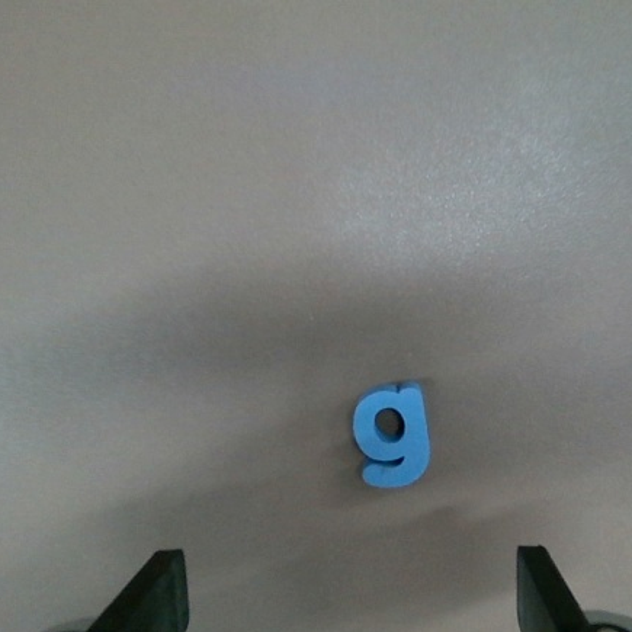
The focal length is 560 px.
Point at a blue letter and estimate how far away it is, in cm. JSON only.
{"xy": [397, 464], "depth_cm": 18.3}
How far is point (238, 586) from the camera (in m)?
0.196
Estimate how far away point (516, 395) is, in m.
0.184
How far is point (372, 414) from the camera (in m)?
0.179
